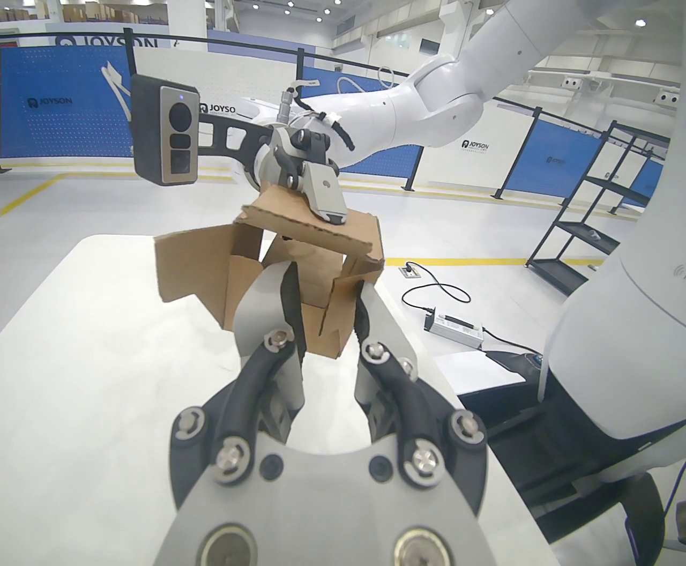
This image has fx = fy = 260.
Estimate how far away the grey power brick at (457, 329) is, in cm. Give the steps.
Actual size ≈ 29.0 cm
Endpoints: (425, 317), (483, 339)
Apparent size = √((483 - 425)² + (339 - 317)²) = 62 px
Depth = focal length × actual size / apparent size = 260 × 29.0 / 62 = 121.6 cm
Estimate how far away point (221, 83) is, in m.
2.212
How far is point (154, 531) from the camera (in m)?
0.189
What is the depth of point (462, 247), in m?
2.155
